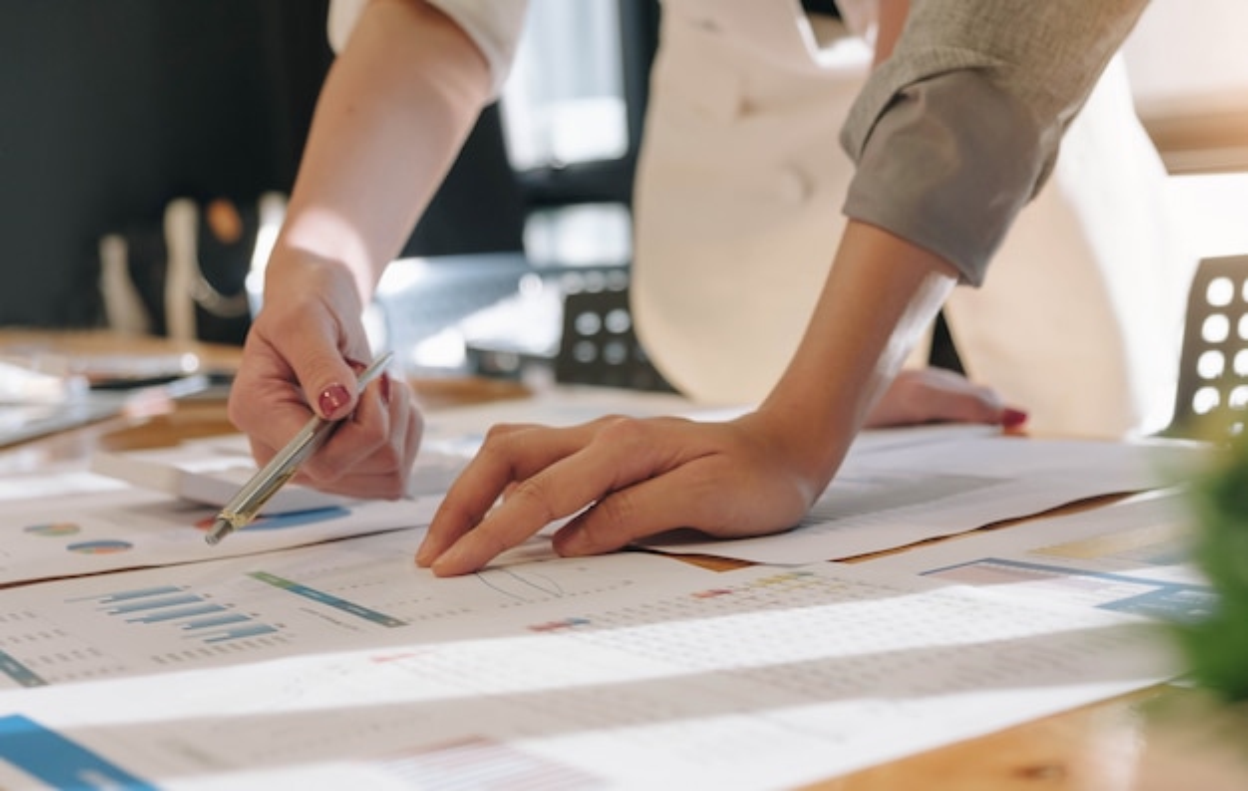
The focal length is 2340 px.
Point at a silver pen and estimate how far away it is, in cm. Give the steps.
Position in the image: (282, 467)
Endpoints: (208, 542), (389, 353)
Apparent span = √((389 − 208)² + (542 − 353)²) = 262 px
Real span ≈ 11.5 cm
Distance from the camera = focal length × real span / apparent span = 2340 × 11.5 / 262 = 102.7 cm
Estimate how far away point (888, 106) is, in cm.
107.3
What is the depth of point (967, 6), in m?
1.04
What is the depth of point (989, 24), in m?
1.04
